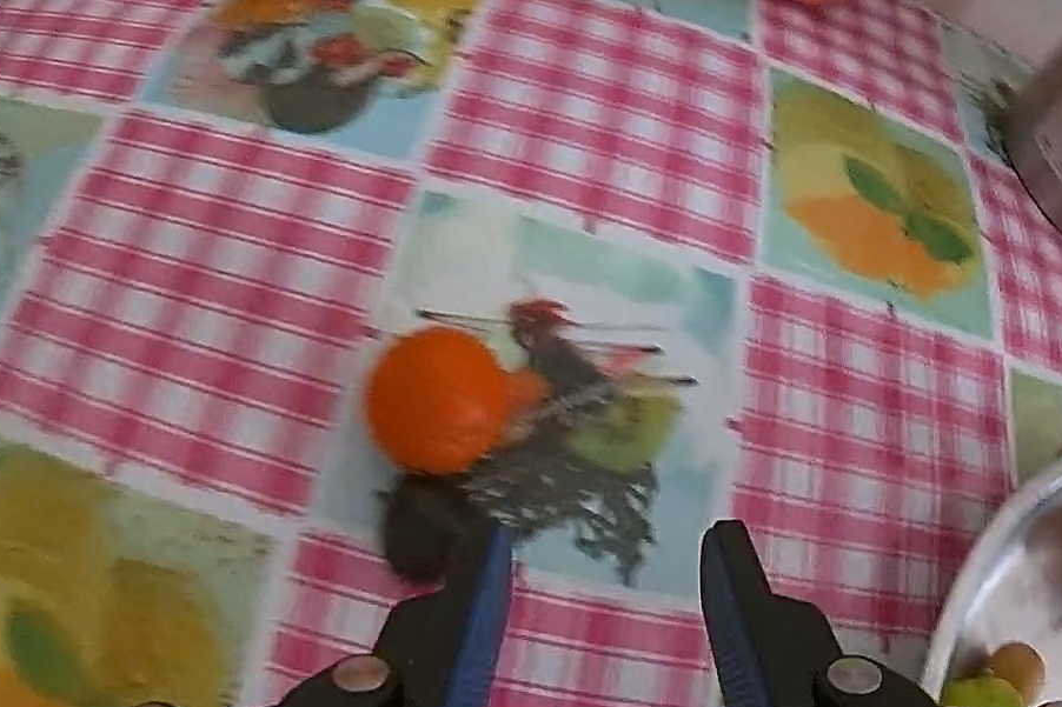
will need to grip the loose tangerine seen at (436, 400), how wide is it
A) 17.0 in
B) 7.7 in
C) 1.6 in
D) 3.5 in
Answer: C
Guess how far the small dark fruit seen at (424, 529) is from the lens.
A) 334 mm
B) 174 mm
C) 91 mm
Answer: B
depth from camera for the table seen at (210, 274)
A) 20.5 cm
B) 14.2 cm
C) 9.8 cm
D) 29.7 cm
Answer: A
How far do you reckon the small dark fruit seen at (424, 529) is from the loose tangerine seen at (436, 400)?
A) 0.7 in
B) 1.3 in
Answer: B
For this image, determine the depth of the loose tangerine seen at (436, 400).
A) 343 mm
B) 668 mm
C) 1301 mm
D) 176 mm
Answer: D
